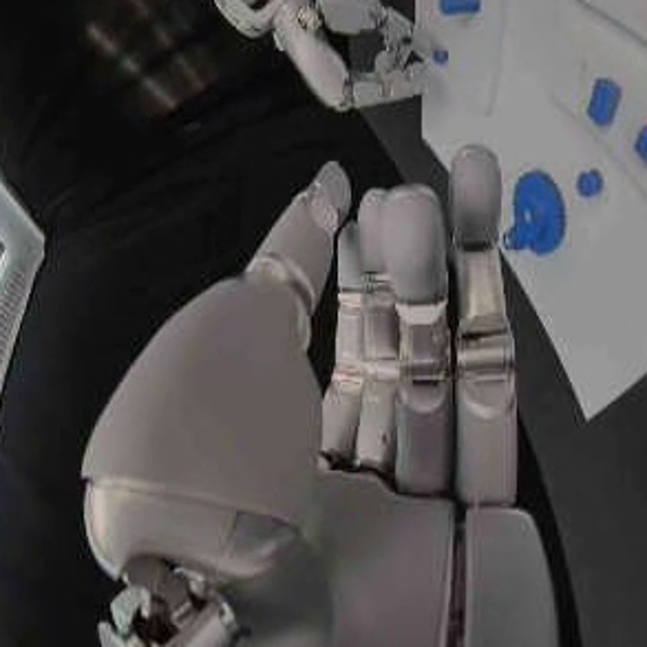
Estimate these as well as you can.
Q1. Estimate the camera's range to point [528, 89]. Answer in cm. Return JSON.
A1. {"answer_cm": 18.6}

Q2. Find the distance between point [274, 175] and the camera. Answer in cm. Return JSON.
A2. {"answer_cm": 105.7}

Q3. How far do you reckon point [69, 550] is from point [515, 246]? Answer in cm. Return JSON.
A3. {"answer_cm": 128.6}

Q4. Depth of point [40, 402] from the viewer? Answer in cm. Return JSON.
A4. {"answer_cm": 92.8}

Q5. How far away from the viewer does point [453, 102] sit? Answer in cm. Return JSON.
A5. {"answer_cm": 29.9}

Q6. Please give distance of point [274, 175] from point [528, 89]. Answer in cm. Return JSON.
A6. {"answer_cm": 98.3}

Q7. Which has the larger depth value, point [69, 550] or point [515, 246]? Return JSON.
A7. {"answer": "point [69, 550]"}

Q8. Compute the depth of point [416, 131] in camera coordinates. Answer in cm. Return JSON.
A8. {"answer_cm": 44.1}

